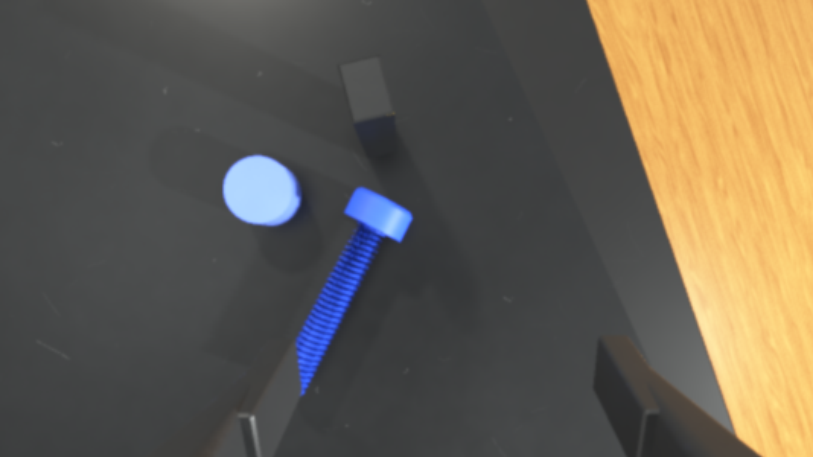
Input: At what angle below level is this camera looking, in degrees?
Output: 88
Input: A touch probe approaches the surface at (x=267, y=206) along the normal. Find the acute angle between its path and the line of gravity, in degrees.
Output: 0
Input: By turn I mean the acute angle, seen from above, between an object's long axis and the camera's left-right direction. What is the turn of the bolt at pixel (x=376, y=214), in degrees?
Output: 63
